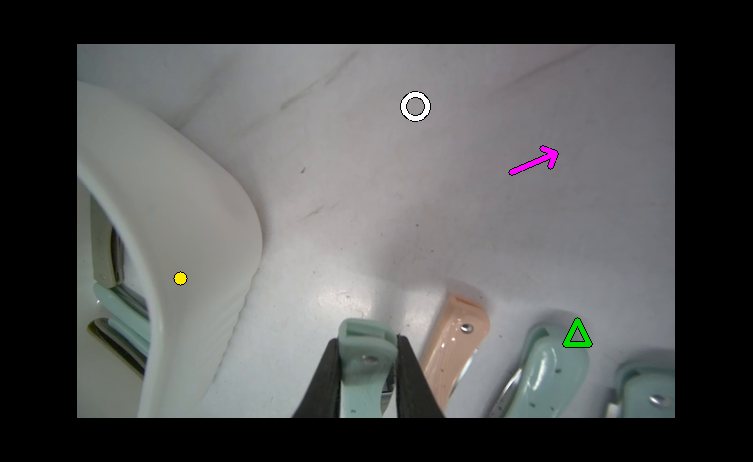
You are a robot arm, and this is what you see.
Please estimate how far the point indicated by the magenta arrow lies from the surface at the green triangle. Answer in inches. approximately 3.0 inches
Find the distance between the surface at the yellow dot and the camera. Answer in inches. approximately 3.0 inches
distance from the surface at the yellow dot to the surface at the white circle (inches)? approximately 4.4 inches
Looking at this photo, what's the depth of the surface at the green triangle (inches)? approximately 3.8 inches
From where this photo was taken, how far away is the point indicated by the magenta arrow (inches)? approximately 3.2 inches
